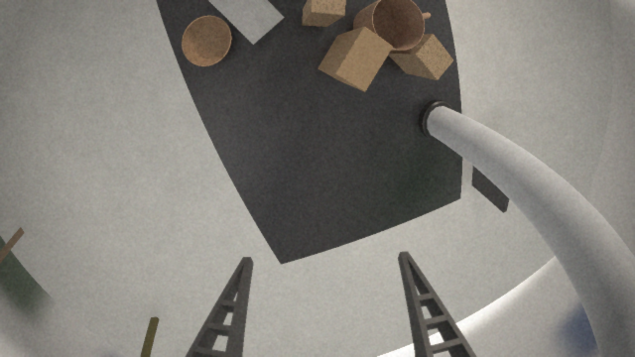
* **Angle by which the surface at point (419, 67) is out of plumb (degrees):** 0
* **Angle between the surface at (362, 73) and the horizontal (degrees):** 0
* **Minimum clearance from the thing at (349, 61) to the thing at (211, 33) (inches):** 6.1
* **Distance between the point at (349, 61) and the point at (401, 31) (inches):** 7.3
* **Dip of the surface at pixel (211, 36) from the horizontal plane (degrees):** 0
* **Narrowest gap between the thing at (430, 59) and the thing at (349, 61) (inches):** 2.2
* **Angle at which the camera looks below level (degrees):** 60
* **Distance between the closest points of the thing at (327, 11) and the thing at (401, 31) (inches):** 1.8
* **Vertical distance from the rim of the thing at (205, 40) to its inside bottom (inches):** 1.0
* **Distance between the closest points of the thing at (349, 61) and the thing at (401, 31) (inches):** 0.3
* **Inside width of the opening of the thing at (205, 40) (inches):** 3.3
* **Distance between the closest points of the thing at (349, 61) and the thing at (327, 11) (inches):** 1.0
